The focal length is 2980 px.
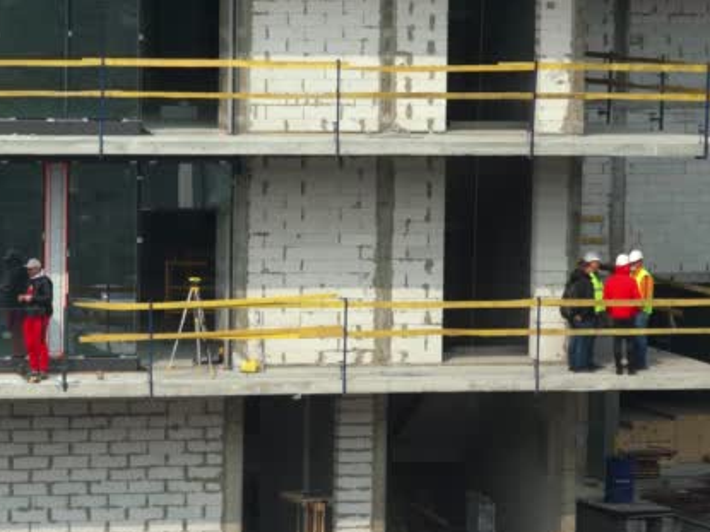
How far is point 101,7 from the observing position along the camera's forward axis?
35.0 metres

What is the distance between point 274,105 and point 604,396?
10.4 meters

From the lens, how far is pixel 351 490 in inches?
1450

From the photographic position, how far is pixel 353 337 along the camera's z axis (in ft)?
118

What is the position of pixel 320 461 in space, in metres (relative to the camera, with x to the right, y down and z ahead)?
(-0.44, 2.48, 37.87)

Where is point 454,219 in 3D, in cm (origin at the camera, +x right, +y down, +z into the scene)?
(130, -60, 3891)

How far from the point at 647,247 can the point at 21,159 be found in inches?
507

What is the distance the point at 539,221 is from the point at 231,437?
4605mm

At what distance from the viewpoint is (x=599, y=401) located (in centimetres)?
4441

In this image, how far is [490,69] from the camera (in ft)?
115

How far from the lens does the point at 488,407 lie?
41.0 metres

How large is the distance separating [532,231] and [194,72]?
16.2ft

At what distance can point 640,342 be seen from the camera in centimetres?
3625

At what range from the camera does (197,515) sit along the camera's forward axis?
36.2 m

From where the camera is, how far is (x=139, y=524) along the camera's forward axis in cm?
3607

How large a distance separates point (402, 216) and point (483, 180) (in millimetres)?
2734

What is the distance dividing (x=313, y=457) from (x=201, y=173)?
4556 millimetres

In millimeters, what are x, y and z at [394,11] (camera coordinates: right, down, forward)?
(473, -3063, 35774)
